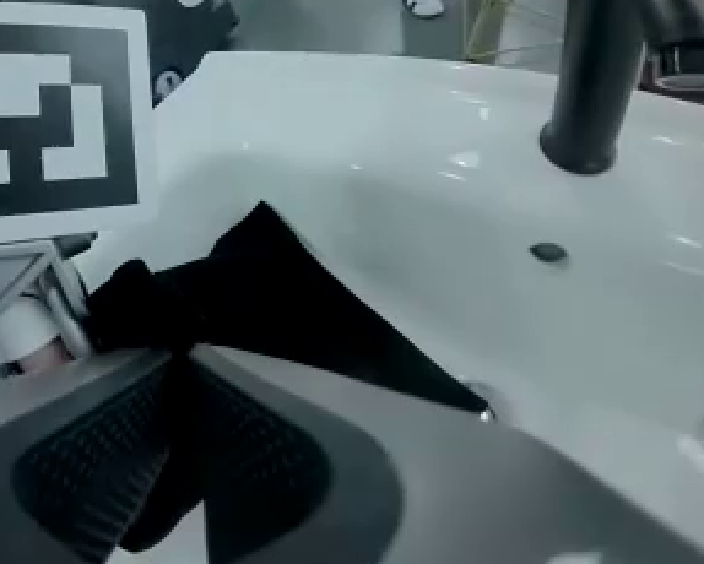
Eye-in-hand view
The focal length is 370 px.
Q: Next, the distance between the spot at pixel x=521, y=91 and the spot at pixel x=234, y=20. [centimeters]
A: 152.3
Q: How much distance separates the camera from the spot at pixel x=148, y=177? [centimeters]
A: 8.7
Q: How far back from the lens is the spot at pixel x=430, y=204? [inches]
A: 9.2
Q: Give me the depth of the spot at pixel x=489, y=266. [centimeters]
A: 24.1
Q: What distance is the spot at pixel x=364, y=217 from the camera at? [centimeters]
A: 26.6
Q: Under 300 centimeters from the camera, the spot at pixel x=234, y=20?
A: yes
